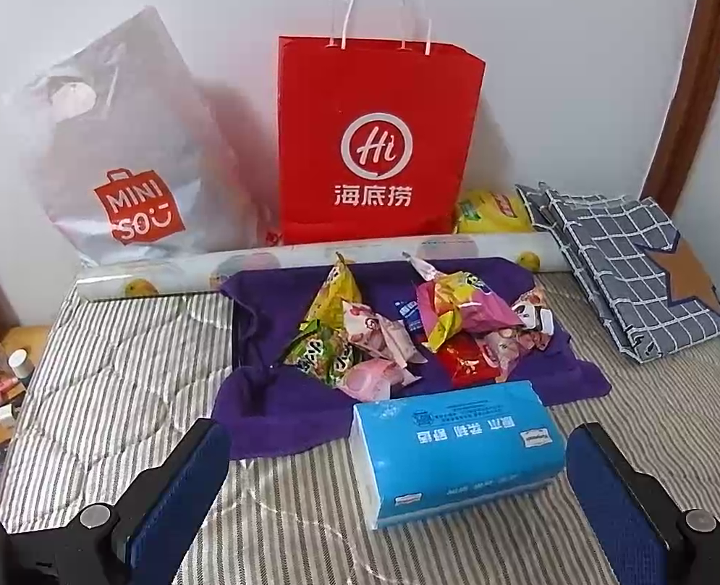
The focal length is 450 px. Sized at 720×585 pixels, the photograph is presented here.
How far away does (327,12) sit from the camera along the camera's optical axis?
481mm

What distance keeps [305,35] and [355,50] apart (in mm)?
120

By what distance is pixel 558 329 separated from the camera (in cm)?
43.9

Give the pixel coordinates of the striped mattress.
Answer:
(114, 360)

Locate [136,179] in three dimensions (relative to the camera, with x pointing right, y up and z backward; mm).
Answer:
(-243, 122, -428)

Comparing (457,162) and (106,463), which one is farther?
(457,162)

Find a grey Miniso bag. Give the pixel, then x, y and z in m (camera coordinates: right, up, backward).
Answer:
[129, 158], at (-0.243, 0.139, -0.406)

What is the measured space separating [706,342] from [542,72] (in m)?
0.469

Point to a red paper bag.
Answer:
[378, 140]

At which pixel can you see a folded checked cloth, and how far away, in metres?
(628,266), 0.557 metres

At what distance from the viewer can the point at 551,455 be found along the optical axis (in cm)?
30.1

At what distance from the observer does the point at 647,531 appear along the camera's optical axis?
0.062 metres

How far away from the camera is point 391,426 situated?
1.030 feet

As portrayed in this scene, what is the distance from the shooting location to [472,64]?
44.0cm

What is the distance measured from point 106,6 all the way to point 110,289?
0.362m

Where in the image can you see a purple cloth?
[273,411]

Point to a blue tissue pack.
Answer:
(454, 451)

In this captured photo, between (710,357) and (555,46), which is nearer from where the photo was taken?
(710,357)

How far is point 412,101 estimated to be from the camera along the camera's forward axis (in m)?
0.468

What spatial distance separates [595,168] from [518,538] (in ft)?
2.108

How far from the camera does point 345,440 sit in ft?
1.210

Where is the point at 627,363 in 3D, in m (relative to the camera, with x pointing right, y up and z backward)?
(0.317, -0.084, -0.459)

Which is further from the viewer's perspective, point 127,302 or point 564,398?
point 127,302
